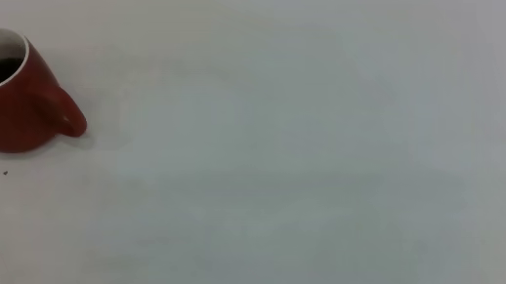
the handle at x=57, y=104 estimated length (centimeters): 5.8
the cup distance from viewpoint (centimeters): 53.5
